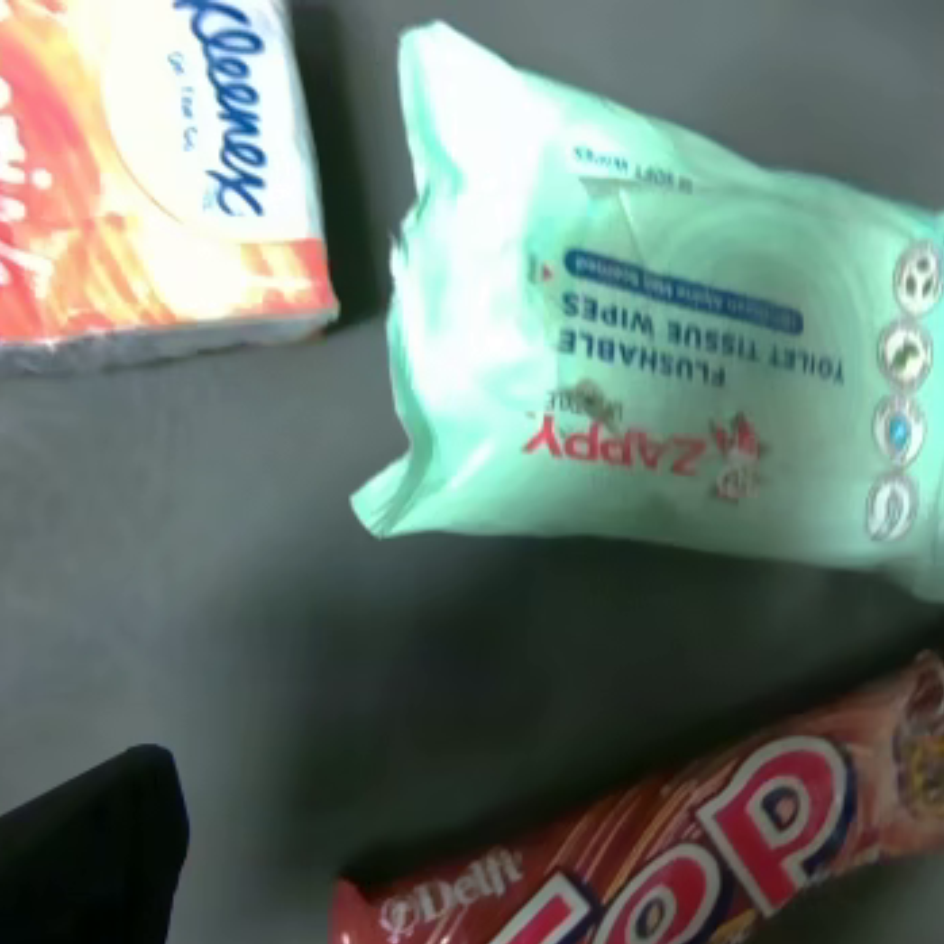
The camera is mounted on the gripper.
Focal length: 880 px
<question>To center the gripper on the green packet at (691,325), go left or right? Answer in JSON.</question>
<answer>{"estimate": "right"}</answer>
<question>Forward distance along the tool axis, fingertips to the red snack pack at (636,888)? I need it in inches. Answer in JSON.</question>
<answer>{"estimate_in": 1.6}</answer>
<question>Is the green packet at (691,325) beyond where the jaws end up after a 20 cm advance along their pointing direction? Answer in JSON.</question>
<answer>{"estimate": false}</answer>
